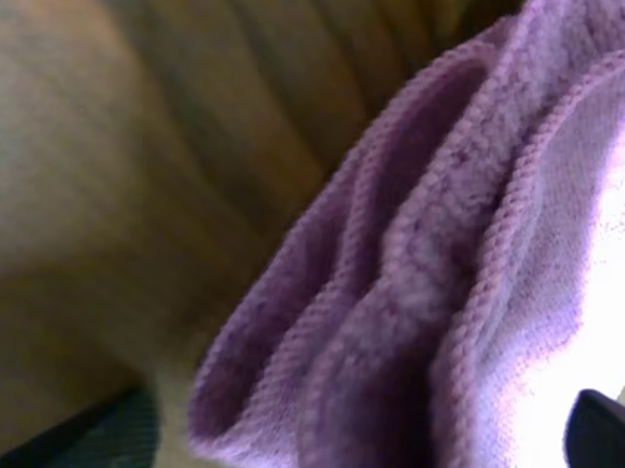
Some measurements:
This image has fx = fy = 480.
The point at (518, 418) appears at a camera distance of one hundred eleven millimetres.
Of the two, the point at (609, 8) and the point at (622, 442), the farther is the point at (609, 8).
The point at (537, 80) has a depth from the camera of eighty-seven millimetres.
The camera's distance to the point at (413, 19) comes out to one hundred two millimetres.
The direct distance between the point at (518, 418) and the point at (366, 6) works out to one hundred millimetres.
The point at (316, 75) lies at roughly ninety-five millimetres from the camera.
Taking depth into account, the point at (316, 75) and the point at (622, 442) are eighty-four millimetres apart.
The scene depth at the point at (366, 6) is ninety-six millimetres.
